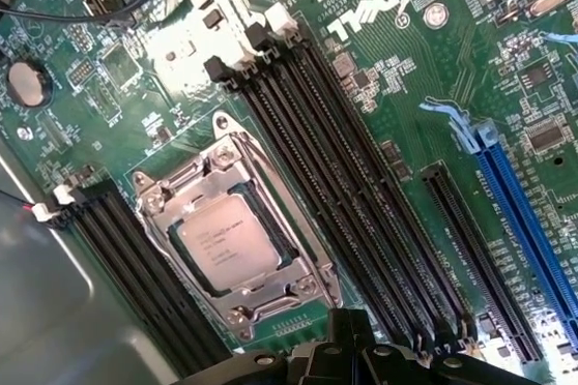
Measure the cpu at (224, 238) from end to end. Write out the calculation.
Real size ≈ 4.2 cm
Opposite edges: (203, 206), (253, 280)
Apparent size = √((253 − 203)² + (280 − 206)²) = 89 px
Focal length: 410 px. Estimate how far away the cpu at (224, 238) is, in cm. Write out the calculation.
Depth = focal length × real size / apparent size = 410 × 4.2 / 89 = 19.3 cm
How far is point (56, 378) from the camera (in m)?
0.194
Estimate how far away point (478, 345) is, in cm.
16.7
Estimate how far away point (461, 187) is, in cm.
15.8
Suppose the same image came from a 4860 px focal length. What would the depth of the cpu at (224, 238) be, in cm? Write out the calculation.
Depth = focal length × real size / apparent size = 4860 × 4.2 / 89 = 229.3 cm
